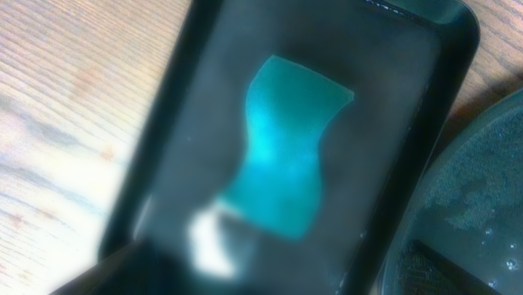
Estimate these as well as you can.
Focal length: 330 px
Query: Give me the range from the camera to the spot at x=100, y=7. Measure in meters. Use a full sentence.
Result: The image puts the spot at x=100, y=7 at a depth of 0.263 meters.
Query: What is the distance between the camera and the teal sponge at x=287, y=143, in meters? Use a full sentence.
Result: The camera's distance to the teal sponge at x=287, y=143 comes out to 0.236 meters.
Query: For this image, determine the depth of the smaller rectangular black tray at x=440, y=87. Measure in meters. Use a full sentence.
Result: Seen from the camera, the smaller rectangular black tray at x=440, y=87 lies at a depth of 0.239 meters.
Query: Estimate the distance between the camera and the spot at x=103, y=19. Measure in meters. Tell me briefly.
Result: The scene depth at the spot at x=103, y=19 is 0.264 meters.
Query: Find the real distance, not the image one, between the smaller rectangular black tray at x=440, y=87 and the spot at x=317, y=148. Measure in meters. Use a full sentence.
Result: The distance from the smaller rectangular black tray at x=440, y=87 to the spot at x=317, y=148 is 0.104 meters.
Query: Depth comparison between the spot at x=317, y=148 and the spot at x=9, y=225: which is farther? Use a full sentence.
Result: From the camera's viewpoint, the farther of the spot at x=317, y=148 and the spot at x=9, y=225 is the spot at x=9, y=225.
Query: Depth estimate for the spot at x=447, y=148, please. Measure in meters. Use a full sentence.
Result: Relative to the camera, the spot at x=447, y=148 sits at a depth of 0.240 meters.
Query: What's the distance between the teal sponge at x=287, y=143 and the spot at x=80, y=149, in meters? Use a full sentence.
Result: The actual distance between the teal sponge at x=287, y=143 and the spot at x=80, y=149 is close to 0.168 meters.
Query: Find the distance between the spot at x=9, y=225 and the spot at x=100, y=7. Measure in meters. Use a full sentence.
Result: distance from the spot at x=9, y=225 to the spot at x=100, y=7 is roughly 0.192 meters
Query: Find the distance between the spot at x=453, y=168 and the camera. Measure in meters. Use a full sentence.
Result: From the lens, the spot at x=453, y=168 is about 0.255 meters away.
